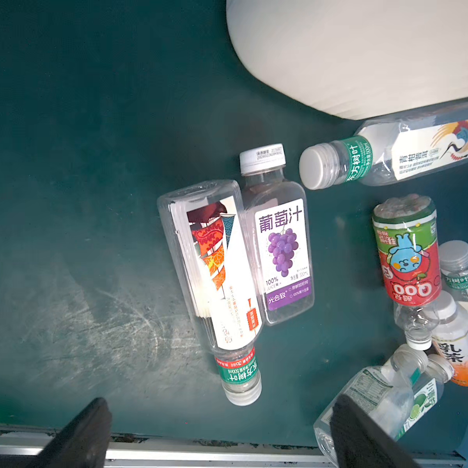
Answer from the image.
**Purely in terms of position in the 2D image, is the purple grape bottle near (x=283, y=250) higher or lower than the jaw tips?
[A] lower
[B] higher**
B

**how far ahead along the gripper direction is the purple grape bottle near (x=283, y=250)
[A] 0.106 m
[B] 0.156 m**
B

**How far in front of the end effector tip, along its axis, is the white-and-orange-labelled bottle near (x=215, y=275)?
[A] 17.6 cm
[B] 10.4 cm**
B

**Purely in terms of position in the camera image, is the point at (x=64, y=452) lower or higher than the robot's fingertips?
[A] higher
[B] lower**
B

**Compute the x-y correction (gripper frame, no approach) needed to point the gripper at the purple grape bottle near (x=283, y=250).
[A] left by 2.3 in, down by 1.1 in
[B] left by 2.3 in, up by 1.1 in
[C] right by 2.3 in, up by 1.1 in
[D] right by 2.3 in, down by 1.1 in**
D

